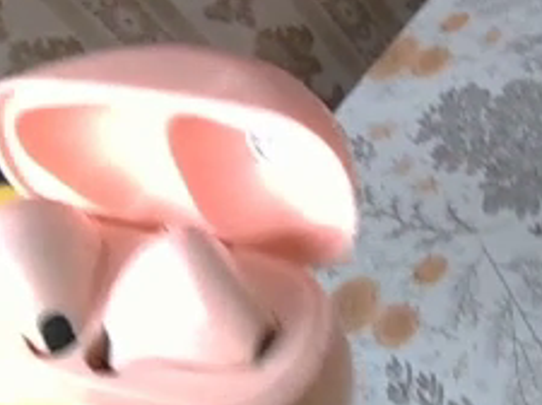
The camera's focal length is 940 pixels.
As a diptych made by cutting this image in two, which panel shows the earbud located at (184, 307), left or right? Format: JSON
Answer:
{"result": "left"}
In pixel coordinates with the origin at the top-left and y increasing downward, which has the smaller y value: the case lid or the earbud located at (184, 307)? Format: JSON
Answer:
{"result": "the case lid"}
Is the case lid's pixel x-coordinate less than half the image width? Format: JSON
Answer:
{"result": "yes"}
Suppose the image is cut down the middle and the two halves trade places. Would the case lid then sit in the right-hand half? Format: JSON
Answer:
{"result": "yes"}
